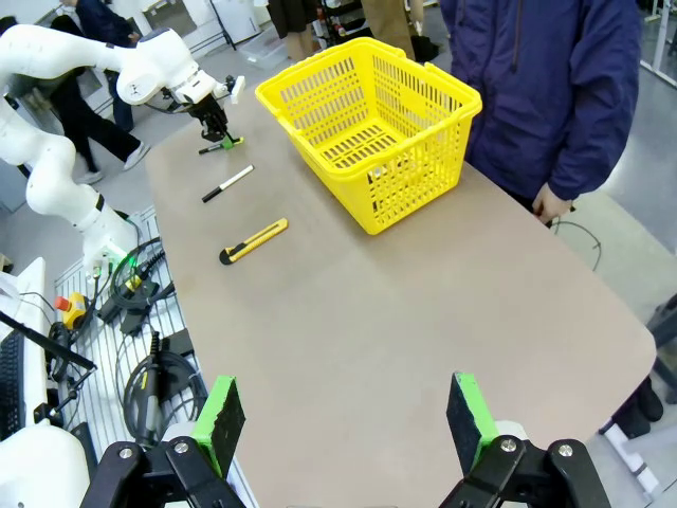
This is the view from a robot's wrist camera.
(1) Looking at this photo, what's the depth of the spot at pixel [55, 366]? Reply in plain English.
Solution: As far as I can tell, the spot at pixel [55, 366] is 0.836 m from the camera.
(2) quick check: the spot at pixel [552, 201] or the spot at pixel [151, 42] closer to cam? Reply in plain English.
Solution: Comparing the spot at pixel [552, 201] with the spot at pixel [151, 42], the nearer to the camera is the spot at pixel [151, 42].
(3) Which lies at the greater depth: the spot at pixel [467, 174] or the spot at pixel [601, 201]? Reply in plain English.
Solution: Depth comparison of the spot at pixel [467, 174] and the spot at pixel [601, 201]: the farther is the spot at pixel [601, 201].
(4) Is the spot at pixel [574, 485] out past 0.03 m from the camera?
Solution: yes
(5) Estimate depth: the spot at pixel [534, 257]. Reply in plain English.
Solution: From the viewpoint of this photo, the spot at pixel [534, 257] is 0.548 m away.
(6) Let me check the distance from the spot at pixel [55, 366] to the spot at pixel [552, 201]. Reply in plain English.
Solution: The 3D distance between the spot at pixel [55, 366] and the spot at pixel [552, 201] comes to 1.329 m.
